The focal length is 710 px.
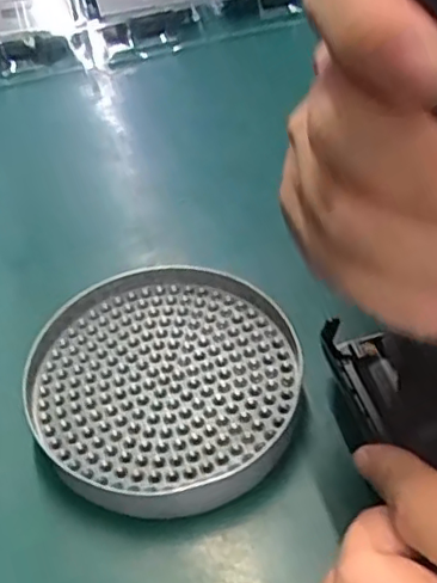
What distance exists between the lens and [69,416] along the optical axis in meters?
0.290

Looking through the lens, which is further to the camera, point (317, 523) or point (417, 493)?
point (317, 523)

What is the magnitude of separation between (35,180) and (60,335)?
0.138 metres

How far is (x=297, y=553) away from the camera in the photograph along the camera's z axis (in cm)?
25.7

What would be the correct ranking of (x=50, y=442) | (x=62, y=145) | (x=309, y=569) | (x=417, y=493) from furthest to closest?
(x=62, y=145), (x=50, y=442), (x=309, y=569), (x=417, y=493)

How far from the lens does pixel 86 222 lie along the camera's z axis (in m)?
0.387

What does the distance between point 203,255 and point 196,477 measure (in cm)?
13.5

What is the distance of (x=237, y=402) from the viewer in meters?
0.290

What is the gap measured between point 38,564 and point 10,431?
6.4 cm

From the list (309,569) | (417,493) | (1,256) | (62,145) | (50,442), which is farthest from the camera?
(62,145)

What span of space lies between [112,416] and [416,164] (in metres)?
0.169

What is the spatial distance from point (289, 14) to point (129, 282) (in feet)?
0.929

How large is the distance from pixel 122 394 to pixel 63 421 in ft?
0.087

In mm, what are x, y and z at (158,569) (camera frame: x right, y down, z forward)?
(-22, 101, 254)

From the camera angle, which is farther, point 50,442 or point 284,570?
point 50,442

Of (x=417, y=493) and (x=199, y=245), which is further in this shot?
(x=199, y=245)

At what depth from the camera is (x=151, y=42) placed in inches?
19.79

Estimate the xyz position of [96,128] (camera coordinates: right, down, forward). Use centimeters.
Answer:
(-8.0, -10.5, 45.5)

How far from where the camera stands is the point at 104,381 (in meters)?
0.301

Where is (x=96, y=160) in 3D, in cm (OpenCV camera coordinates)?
(-7.5, -8.0, 42.9)

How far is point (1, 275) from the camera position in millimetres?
361

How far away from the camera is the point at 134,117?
0.461m

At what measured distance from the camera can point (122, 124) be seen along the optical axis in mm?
455
